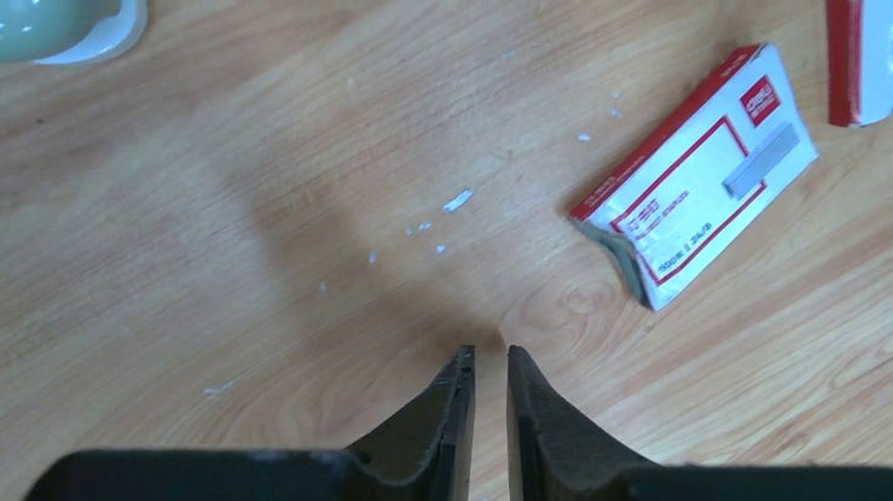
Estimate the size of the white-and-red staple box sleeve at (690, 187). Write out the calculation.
Actual size ≈ 6.7 cm
Edges: (614, 262), (792, 88)
Size in pixels = √((792 − 614)² + (262 − 88)²) = 249 px
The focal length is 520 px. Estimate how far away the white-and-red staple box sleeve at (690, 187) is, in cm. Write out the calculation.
Depth = focal length × actual size / size in pixels = 520 × 6.7 / 249 = 14.0 cm
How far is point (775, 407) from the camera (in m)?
0.200
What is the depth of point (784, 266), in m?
0.177
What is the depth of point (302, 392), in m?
0.141
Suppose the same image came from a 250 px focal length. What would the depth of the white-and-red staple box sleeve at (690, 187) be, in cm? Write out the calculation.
Depth = focal length × actual size / size in pixels = 250 × 6.7 / 249 = 6.7 cm
